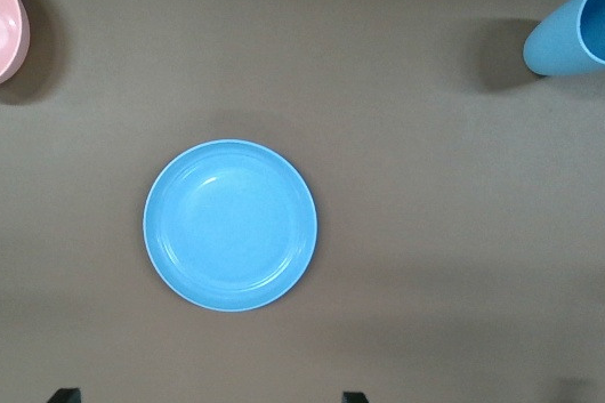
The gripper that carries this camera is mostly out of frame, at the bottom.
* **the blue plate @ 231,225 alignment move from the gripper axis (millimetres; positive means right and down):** [-2, -37]
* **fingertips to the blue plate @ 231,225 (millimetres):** 367
